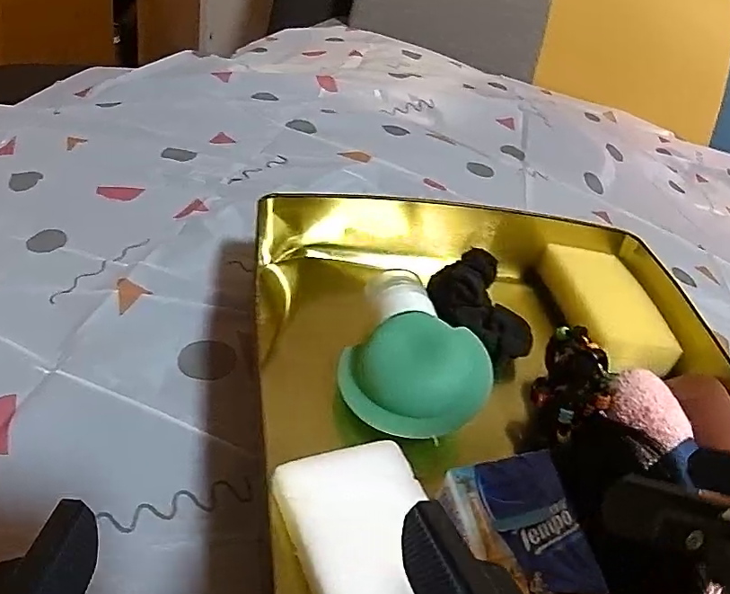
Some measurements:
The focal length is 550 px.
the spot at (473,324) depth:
291 mm
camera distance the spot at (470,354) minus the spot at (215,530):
58 mm
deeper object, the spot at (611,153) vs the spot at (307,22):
the spot at (307,22)
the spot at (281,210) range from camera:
326 mm
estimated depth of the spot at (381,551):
190 mm
